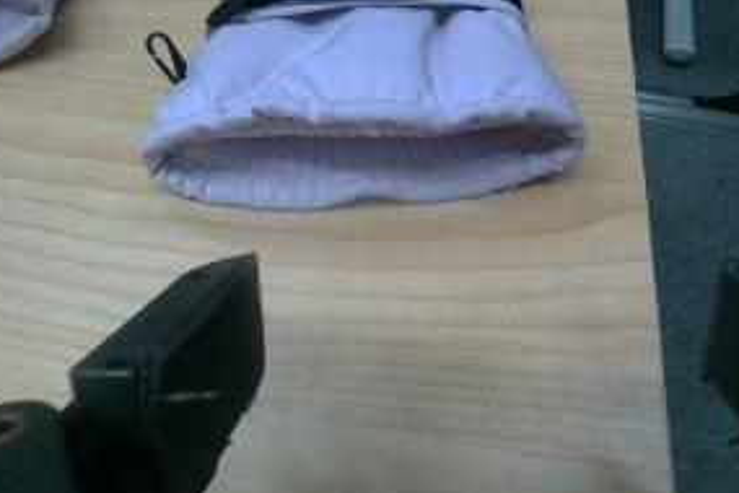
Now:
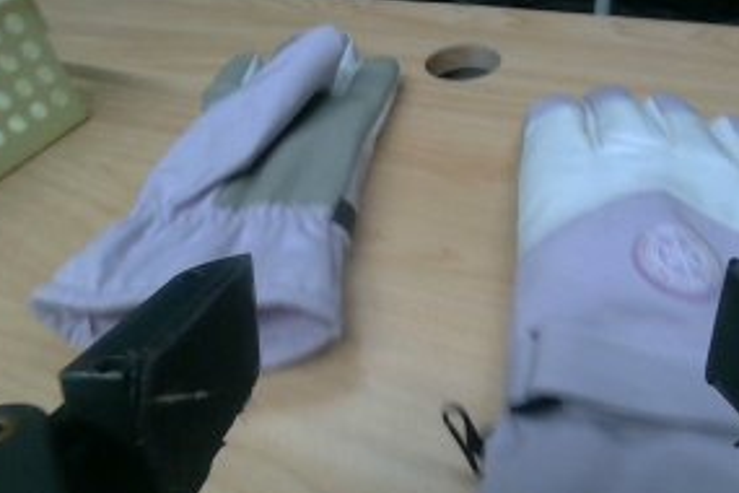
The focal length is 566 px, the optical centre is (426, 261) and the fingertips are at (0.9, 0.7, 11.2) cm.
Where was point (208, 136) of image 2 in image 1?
out of view
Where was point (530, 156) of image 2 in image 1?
out of view
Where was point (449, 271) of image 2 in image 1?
out of view
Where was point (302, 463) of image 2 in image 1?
[12, 133]
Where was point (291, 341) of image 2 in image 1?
out of view
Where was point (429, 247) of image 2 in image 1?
out of view
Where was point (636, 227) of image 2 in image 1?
out of view
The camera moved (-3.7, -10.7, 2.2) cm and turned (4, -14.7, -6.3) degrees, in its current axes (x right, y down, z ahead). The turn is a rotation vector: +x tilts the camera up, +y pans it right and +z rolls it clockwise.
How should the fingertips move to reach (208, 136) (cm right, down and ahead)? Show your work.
In image 1: out of view, so can't triangulate
Depth by eye: about 27.2 cm
Right of the camera = (x - centre x) * depth / focal length = (208 - 426) * 27.2 / 566 = -10.5 cm
Down from the camera = (y - centre y) * depth / focal length = (136 - 261) * 27.2 / 566 = -6.0 cm
Offset = (right, down, depth) - fingertips = (-10.5, -6.0, 27.2) - (0.9, 0.7, 11.2) = (-11.4, -6.7, 16.0) cm
Between the fingers? no
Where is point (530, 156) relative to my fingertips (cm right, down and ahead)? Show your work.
In image 1: out of view, so can't triangulate
Depth by eye: about 24.7 cm
Right of the camera = (x - centre x) * depth / focal length = (530 - 426) * 24.7 / 566 = 4.5 cm
Down from the camera = (y - centre y) * depth / focal length = (156 - 261) * 24.7 / 566 = -4.6 cm
Offset = (right, down, depth) - fingertips = (4.5, -4.6, 24.7) - (0.9, 0.7, 11.2) = (3.6, -5.3, 13.5) cm
Between the fingers? no
